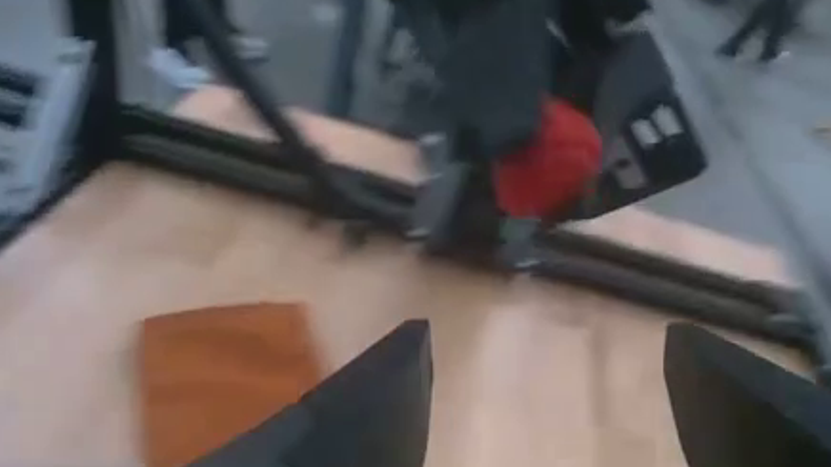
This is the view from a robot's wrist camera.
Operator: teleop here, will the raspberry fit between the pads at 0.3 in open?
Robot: Nope.
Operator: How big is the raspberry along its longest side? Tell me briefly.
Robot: 1.2 in end to end.
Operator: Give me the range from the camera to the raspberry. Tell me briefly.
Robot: Looks like 5.8 in.
